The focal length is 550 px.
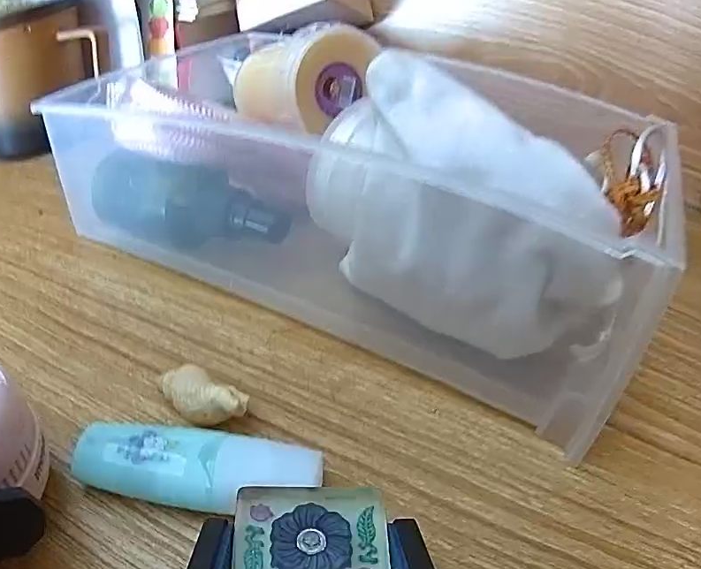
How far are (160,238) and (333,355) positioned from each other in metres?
0.091

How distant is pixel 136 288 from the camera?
0.219 m

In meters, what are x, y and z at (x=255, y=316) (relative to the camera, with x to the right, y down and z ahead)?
(-0.036, 0.012, 0.207)

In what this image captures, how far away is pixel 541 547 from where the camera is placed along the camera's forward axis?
0.133 metres

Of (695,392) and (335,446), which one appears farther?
(695,392)

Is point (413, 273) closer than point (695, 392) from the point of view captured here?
Yes

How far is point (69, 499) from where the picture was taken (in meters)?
0.135

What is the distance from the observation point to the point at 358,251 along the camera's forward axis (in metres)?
0.169

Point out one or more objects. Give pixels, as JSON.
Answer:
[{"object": "clear plastic bin", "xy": [622, 362]}]

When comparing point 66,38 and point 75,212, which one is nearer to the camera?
point 75,212

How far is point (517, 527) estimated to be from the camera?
0.138m

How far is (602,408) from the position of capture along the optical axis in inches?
5.59

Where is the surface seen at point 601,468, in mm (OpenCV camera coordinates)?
(83, 55, 157)

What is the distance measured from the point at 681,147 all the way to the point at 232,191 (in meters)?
0.318

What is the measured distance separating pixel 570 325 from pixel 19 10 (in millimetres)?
389

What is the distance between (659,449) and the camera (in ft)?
0.541

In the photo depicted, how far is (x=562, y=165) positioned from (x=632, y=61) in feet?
0.874

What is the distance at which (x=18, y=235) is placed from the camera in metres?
0.257
